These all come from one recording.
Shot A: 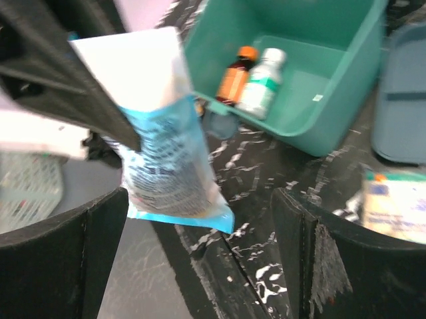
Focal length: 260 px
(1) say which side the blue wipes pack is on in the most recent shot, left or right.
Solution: left
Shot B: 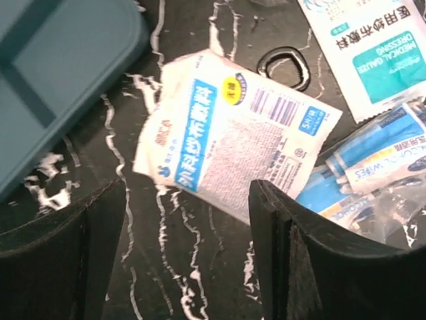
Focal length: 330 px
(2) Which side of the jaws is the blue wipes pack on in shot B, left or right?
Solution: right
